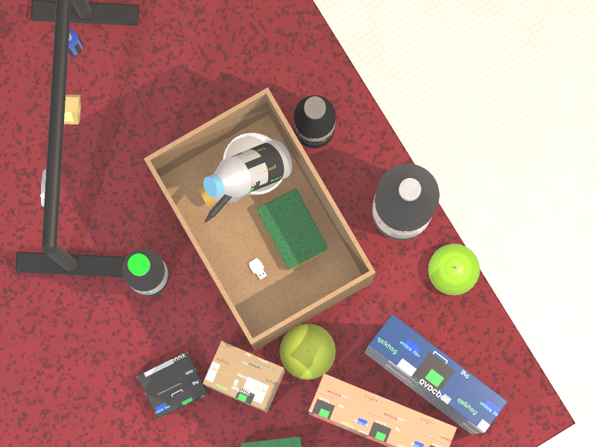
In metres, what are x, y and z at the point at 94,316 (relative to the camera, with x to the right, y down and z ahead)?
(-0.299, 0.137, 3.723)

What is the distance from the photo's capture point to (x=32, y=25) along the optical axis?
12.346 ft

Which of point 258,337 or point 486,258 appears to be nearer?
point 258,337

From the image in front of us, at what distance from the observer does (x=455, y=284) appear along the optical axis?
3662 millimetres

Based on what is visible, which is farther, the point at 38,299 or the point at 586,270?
the point at 586,270

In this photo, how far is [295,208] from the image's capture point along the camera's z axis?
3704 mm

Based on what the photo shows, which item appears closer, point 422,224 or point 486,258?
point 422,224

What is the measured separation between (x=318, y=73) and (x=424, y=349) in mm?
527

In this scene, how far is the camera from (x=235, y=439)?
3.705 metres

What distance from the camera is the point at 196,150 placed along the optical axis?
3.682m

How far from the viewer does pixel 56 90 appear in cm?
342.7

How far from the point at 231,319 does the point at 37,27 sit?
20.56 inches

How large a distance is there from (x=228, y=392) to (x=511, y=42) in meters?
1.199

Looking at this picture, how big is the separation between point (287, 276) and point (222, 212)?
135 mm

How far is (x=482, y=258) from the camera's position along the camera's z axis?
445.8 cm

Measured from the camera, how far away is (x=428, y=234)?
12.244 ft

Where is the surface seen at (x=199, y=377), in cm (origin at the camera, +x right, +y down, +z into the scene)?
(-14.4, 22.5, 368.6)

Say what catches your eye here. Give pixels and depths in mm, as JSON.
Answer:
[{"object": "bottle", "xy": [314, 121], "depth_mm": 3557}]
